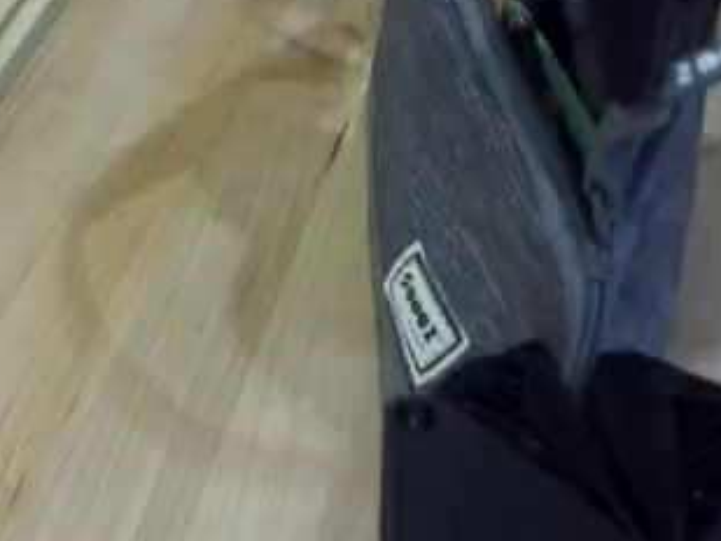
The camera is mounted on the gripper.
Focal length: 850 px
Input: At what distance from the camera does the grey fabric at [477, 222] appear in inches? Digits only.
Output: 8.9
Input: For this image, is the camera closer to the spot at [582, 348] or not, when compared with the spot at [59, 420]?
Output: Yes
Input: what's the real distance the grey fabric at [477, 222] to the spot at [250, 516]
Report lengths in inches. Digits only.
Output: 4.3
